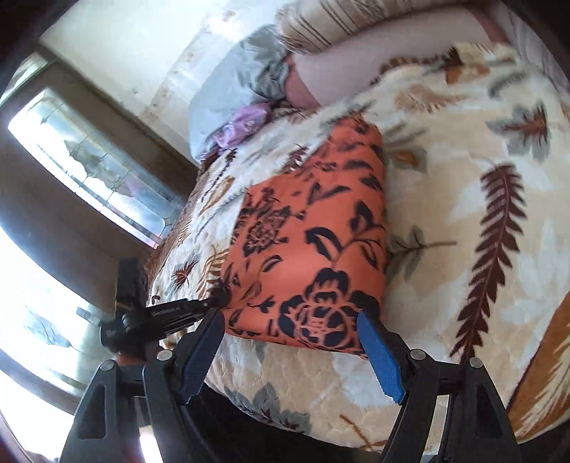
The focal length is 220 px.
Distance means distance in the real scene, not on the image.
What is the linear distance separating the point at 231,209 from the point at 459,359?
48.2 centimetres

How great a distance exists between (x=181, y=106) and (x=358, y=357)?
133.7 centimetres

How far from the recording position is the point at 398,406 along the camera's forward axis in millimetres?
116

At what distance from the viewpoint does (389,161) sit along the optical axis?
25.6 centimetres

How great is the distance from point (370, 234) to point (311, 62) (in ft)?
2.01

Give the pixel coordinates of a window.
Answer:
[96, 167]

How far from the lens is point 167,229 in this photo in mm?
1067

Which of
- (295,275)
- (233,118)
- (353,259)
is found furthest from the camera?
(233,118)

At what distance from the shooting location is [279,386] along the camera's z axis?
191mm

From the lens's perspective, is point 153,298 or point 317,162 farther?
point 153,298

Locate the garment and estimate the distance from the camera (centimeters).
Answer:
(314, 242), 19.2 centimeters

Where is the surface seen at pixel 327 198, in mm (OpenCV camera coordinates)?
(38, -50, 209)

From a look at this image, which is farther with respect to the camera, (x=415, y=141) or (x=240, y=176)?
(x=240, y=176)

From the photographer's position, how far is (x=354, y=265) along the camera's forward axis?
0.16 meters

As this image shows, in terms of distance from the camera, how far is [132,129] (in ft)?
2.86

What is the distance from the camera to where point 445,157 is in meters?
0.20

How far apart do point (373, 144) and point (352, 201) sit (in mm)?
99

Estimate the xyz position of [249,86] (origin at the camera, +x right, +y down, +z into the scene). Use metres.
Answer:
(-0.133, -0.548, 0.574)

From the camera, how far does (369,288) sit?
0.495 ft
